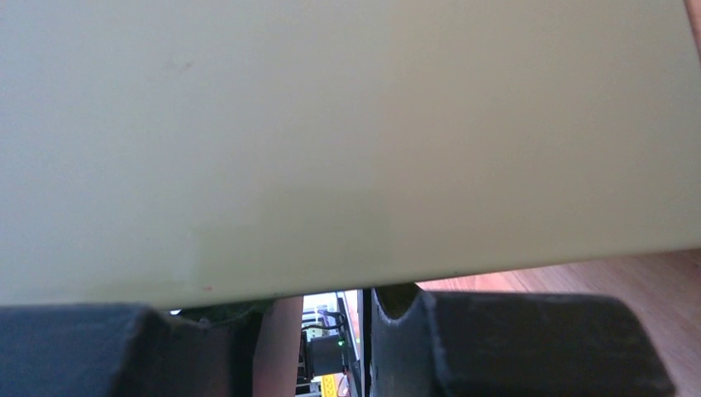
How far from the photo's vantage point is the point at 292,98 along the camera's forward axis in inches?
2.96

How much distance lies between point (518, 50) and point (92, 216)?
97 mm

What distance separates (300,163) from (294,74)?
0.019 metres

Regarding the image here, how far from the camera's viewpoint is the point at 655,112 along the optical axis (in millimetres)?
76

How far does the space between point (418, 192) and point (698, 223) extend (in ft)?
0.190

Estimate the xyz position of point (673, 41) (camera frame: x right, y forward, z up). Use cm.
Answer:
(7.2, 7.7, 3.4)

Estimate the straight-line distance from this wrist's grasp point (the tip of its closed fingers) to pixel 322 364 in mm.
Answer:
519

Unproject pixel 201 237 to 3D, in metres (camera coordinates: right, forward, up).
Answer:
(-0.029, 0.071, -0.008)

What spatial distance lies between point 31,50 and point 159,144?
0.036 metres

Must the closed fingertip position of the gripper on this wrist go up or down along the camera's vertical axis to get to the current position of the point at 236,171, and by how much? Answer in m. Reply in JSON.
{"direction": "up", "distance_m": 0.023}

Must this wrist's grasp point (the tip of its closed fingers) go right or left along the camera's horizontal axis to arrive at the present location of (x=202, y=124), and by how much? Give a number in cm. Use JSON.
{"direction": "left", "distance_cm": 2.5}

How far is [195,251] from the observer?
7.1 cm

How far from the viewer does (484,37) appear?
7.9cm

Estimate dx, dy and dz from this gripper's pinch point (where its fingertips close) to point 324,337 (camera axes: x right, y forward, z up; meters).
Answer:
(-0.033, 0.471, -0.230)

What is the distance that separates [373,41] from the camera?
0.077 metres

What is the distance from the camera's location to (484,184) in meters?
0.074

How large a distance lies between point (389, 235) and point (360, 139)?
0.021m

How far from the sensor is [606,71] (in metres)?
0.078

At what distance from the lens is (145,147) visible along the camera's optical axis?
0.074 m

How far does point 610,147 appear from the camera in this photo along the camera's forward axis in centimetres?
7.6

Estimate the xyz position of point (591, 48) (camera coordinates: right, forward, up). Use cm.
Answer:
(5.5, 7.9, 3.3)
